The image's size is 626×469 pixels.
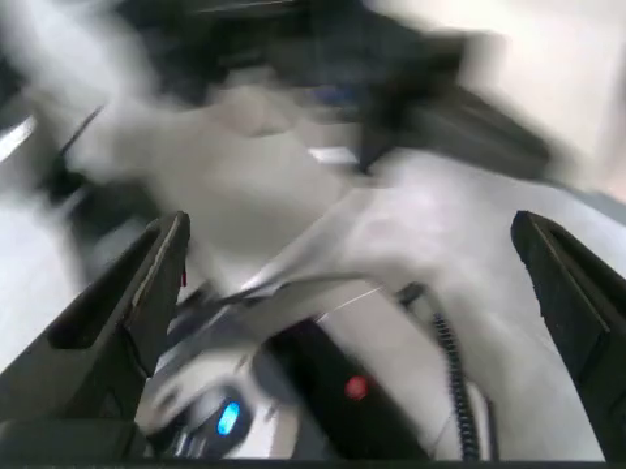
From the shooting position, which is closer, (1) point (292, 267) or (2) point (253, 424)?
(2) point (253, 424)

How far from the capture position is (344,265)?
99.8 centimetres

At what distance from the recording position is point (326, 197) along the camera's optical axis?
1.055 metres

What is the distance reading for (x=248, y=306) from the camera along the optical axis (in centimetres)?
84.3

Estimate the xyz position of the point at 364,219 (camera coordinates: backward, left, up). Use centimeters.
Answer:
(-103.6, -12.7, 3.5)

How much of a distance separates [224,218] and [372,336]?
1.332 ft

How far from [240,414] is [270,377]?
6.8cm

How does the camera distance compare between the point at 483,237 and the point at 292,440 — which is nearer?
the point at 292,440

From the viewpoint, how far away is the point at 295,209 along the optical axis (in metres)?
1.028

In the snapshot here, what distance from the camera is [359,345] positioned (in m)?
0.784

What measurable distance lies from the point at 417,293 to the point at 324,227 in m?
0.330

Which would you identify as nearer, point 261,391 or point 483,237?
point 261,391

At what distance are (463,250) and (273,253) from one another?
17.94 inches

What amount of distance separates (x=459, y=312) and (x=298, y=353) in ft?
1.102

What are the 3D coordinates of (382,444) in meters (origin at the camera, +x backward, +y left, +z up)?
(-0.702, -0.117, -0.350)

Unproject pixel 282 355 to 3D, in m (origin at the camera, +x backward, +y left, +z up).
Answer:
(-0.788, 0.055, -0.223)

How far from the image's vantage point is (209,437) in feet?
1.977

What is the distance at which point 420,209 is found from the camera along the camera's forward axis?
993 millimetres

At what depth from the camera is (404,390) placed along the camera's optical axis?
74.0 cm

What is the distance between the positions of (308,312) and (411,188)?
0.416m

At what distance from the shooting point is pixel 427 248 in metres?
0.941
